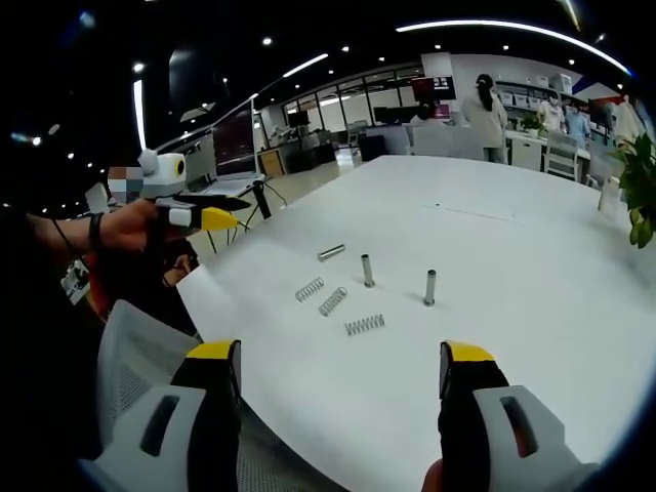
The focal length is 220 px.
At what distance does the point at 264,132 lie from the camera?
5069mm

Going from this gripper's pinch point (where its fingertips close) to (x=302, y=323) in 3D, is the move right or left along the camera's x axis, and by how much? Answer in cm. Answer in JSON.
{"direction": "left", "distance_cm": 5.5}

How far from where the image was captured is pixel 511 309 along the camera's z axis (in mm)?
229

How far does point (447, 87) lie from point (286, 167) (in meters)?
3.830

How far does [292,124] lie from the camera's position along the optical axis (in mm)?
4544

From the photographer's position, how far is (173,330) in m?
0.275

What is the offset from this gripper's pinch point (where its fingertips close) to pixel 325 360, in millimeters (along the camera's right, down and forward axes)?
(-18, 78, 126)

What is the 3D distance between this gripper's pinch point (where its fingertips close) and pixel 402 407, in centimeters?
13.4

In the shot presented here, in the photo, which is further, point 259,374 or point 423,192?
point 423,192

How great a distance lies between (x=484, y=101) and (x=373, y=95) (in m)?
4.232

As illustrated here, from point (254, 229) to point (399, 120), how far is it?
5218mm

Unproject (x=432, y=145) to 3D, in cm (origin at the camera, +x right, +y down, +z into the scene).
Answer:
(58.0, -64.1, 111.9)

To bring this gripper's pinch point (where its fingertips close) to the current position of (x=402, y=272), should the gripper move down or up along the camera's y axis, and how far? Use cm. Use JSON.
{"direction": "up", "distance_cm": 2.5}

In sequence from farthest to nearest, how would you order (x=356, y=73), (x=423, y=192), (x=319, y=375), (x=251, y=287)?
(x=356, y=73) → (x=423, y=192) → (x=251, y=287) → (x=319, y=375)

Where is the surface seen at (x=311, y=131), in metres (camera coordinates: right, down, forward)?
(-0.687, -3.209, 5.219)

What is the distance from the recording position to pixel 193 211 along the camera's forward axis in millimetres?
224

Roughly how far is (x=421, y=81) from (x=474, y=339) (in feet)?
11.200

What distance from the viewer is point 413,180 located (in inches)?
28.18

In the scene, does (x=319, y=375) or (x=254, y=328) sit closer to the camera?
(x=319, y=375)

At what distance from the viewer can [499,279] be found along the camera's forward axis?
11.00 inches

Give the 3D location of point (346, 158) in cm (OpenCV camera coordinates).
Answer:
(25.3, -224.3, 495.2)

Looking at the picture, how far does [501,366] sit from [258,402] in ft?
0.980

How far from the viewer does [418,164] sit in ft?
2.928

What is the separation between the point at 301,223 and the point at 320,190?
0.289m

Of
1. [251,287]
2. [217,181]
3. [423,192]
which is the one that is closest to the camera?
[251,287]

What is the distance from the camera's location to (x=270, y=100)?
15.932ft

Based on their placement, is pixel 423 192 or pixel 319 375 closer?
pixel 319 375
